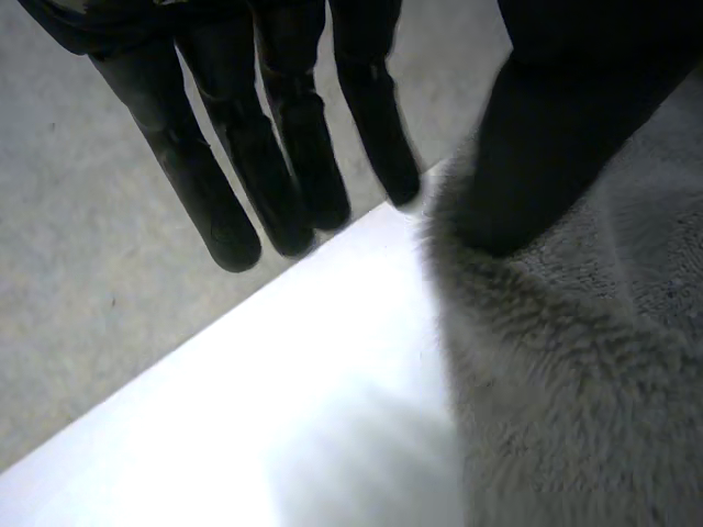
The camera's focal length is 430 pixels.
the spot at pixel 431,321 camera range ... 13.8 inches
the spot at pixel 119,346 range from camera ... 22.8 inches
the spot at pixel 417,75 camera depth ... 29.6 inches
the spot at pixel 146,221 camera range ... 22.7 inches
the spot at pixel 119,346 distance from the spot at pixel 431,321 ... 17.6 inches
